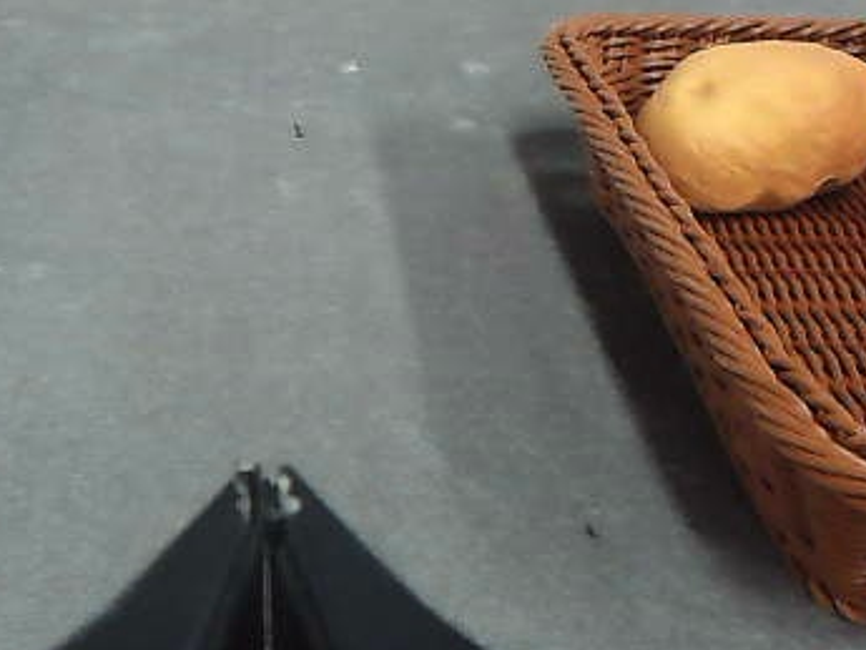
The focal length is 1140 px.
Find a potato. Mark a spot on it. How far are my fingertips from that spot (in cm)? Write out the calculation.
Where the fingertips would meet: pixel (276, 548), depth: about 12.3 cm
Potato: pixel (764, 124), depth: about 39.2 cm
Forward = object depth - fingertip depth = 39.2 - 12.3 = 26.9 cm
Right of the fingertips: about 16.9 cm
Down from the fingertips: about -8.1 cm
Total distance = sqrt(forward^2 + right^2 + down^2) = sqrt(26.9^2 + 16.9^2 + (-8.1)^2) = 32.8 cm
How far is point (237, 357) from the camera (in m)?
0.36
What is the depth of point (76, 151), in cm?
47.9
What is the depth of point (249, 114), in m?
0.52
